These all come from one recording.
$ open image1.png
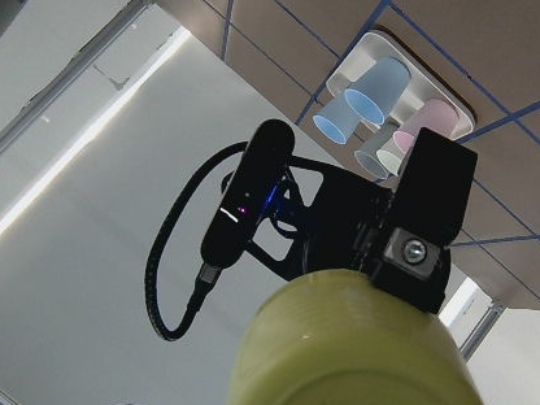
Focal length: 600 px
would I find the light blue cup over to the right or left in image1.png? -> Right
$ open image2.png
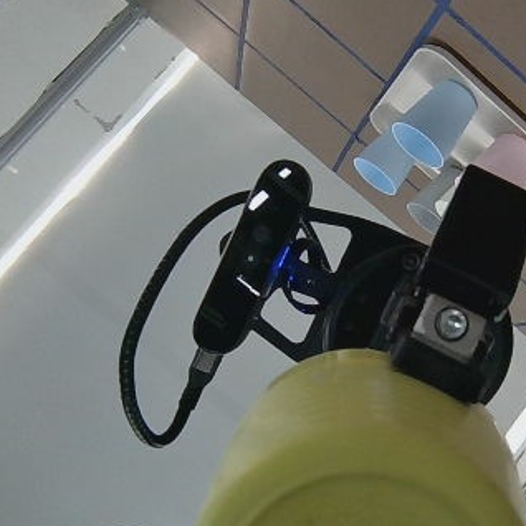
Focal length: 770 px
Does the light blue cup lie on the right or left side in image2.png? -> Right
